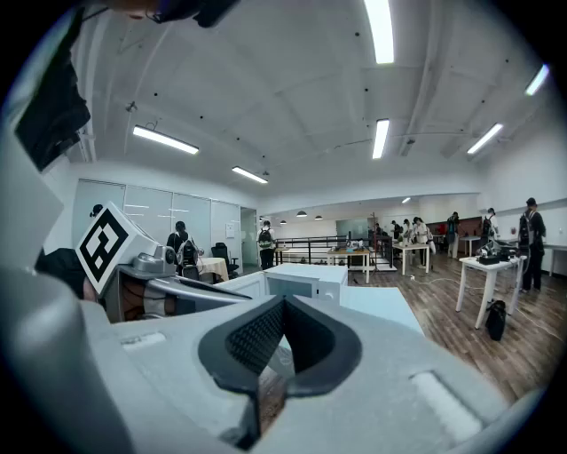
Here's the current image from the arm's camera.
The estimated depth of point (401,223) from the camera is 13 ft.
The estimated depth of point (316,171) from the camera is 14 ft.
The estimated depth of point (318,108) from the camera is 7 ft.
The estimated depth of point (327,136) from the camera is 9 ft.
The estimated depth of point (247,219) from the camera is 16 ft.
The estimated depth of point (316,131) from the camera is 9 ft.
